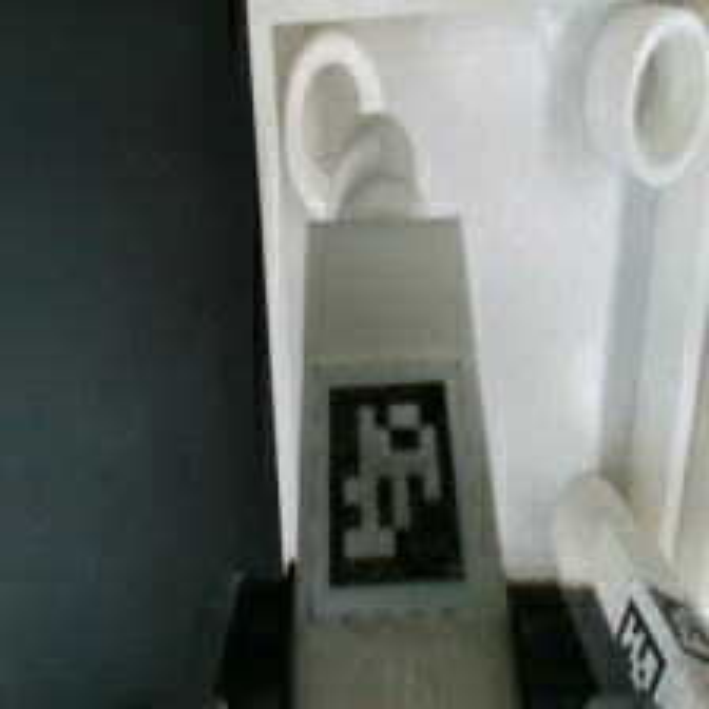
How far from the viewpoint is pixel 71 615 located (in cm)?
22.4

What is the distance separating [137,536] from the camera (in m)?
0.220

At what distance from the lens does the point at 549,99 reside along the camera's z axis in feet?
0.638

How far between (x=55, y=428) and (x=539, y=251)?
0.203 m

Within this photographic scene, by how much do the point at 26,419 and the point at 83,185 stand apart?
6.2 centimetres

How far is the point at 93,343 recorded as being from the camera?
0.649 ft

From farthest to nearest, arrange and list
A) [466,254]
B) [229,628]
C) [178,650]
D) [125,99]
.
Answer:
[178,650], [466,254], [125,99], [229,628]

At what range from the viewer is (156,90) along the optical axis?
0.180m

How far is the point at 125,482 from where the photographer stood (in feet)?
0.699

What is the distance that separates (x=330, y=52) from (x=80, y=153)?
9.6cm

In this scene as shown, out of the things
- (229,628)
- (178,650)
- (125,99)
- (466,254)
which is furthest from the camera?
(178,650)

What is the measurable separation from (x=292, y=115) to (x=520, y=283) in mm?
105

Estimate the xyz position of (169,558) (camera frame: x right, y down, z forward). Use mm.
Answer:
(-85, 53, 224)

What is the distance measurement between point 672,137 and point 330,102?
0.125 m

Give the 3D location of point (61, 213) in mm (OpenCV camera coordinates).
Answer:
(-110, -28, 186)

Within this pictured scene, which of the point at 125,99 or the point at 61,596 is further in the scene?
the point at 61,596

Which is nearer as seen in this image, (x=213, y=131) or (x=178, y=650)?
(x=213, y=131)

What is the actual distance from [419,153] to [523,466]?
0.321 ft

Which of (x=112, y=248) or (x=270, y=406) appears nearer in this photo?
(x=112, y=248)

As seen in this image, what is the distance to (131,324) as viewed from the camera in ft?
0.649

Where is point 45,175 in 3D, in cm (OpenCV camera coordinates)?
(-11.4, -3.5, 18.2)

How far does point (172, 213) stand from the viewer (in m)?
0.190

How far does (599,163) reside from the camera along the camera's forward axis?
0.665 ft
